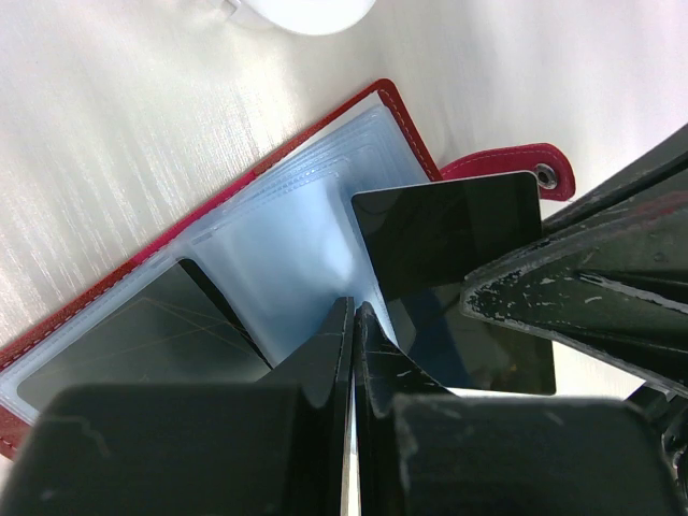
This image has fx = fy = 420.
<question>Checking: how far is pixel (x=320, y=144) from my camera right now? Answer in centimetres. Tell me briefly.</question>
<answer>It's about 13.8 centimeters away.</answer>
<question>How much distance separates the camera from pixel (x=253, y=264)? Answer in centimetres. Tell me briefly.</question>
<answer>The depth is 12.9 centimeters.</answer>
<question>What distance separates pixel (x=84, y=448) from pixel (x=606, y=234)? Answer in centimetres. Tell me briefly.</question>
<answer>The distance is about 10.8 centimeters.</answer>
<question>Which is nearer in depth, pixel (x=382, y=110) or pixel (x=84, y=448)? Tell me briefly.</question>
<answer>Pixel (x=84, y=448), it seems.</answer>
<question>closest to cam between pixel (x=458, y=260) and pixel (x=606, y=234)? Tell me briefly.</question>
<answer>Pixel (x=606, y=234).</answer>
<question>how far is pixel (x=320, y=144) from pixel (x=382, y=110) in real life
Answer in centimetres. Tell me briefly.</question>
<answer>Close to 2.6 centimeters.</answer>
